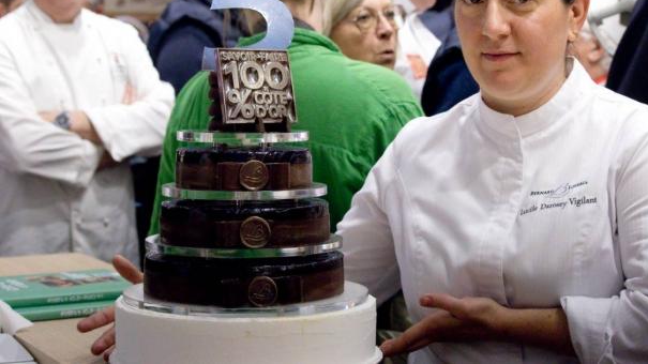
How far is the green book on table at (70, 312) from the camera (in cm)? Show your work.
Endpoints: (16, 311), (113, 303)
Physical size ≈ 21.9 cm
Apparent size = √((113 − 16)² + (311 − 303)²) = 97 px
Focal length ≈ 1100 px
Depth = focal length × physical size / apparent size = 1100 × 21.9 / 97 = 248.4 cm
